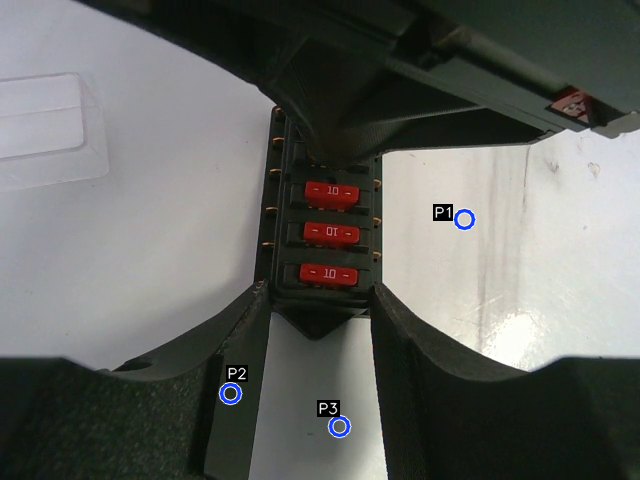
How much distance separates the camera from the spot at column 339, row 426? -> About 15.2 cm
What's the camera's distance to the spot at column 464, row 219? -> About 18.6 cm
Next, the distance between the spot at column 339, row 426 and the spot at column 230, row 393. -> About 8.1 cm
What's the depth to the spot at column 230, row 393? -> About 8.6 cm
